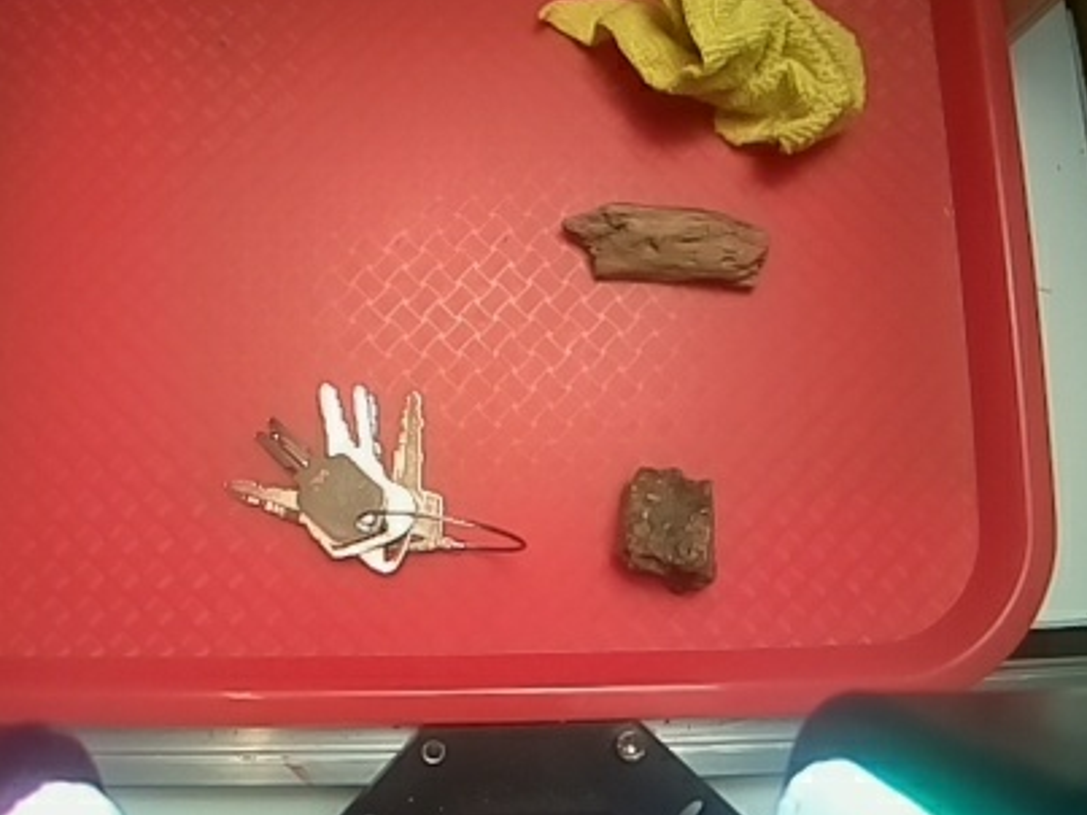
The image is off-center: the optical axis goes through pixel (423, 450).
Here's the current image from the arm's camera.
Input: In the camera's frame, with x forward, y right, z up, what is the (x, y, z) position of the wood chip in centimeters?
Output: (29.5, 8.0, 6.9)
